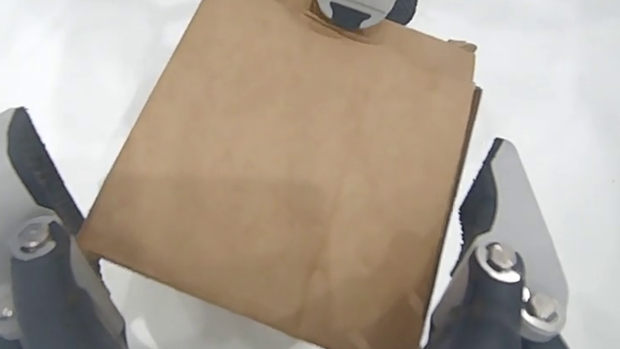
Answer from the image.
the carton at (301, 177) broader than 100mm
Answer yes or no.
no
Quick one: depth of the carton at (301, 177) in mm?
It's 99mm away.
